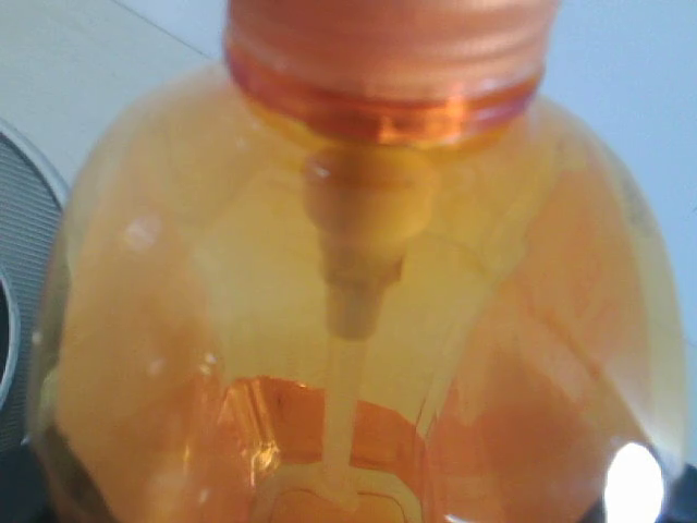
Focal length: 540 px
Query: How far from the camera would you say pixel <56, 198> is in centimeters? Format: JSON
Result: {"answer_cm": 22.1}
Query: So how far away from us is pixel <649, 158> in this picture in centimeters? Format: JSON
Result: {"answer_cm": 37.3}
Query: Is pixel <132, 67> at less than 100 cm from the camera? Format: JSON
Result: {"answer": true}
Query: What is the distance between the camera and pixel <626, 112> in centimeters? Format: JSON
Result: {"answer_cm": 35.9}
